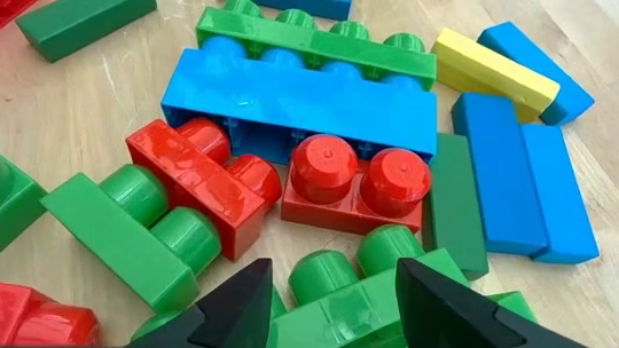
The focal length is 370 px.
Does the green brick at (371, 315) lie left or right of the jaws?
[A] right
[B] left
A
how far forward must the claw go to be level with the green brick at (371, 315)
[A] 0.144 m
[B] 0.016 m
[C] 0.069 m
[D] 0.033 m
B
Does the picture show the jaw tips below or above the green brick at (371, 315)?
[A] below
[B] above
B
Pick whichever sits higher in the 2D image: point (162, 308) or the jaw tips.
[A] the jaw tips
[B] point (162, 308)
A
